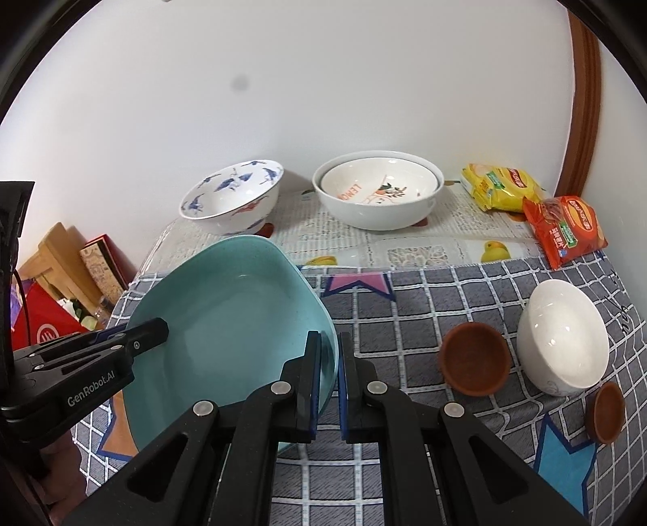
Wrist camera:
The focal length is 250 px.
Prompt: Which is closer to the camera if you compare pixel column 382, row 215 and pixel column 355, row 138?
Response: pixel column 382, row 215

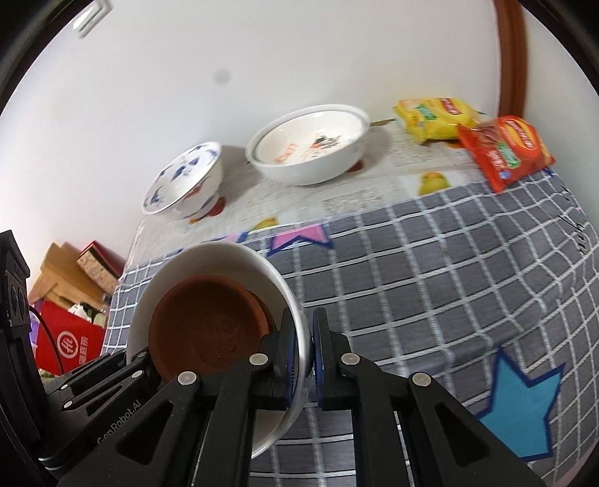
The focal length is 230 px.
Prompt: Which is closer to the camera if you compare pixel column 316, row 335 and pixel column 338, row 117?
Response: pixel column 316, row 335

